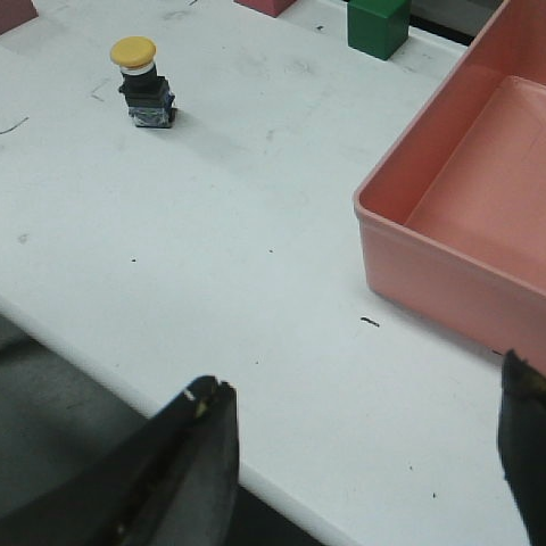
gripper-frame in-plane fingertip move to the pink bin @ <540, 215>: 15 cm to the right, 6 cm down.
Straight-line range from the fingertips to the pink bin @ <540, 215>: 39 cm.
